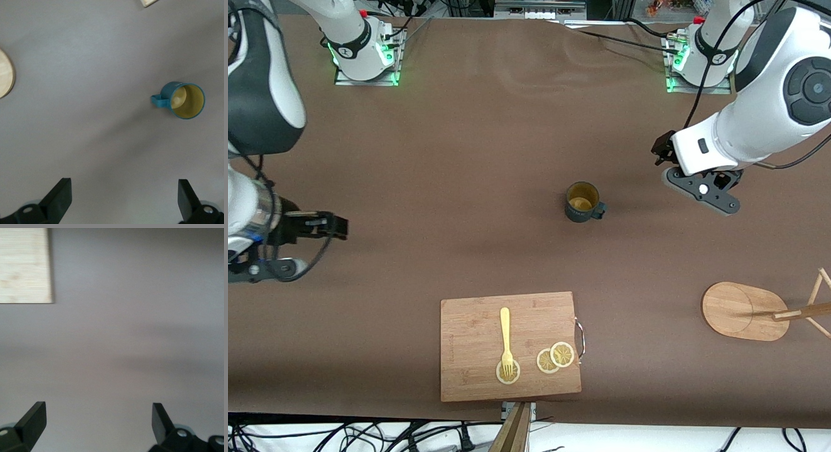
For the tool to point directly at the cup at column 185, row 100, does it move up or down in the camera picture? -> up
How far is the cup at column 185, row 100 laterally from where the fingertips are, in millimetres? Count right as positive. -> 136
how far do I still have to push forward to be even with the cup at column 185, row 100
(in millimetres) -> 315
